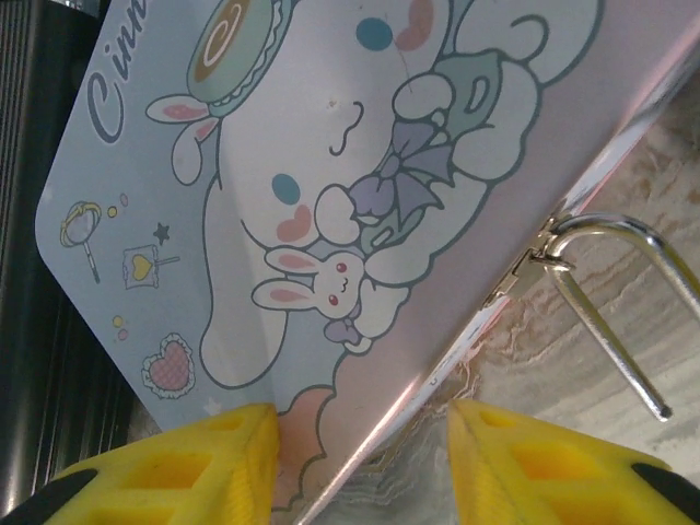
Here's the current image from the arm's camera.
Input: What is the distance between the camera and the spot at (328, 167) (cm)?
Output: 8.2 cm.
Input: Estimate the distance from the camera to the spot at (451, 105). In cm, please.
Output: 7.1 cm.
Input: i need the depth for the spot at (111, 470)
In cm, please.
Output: 6.3 cm.
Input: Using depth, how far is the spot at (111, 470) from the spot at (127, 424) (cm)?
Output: 19.4 cm.
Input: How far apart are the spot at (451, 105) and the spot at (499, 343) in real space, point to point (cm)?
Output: 9.3 cm.
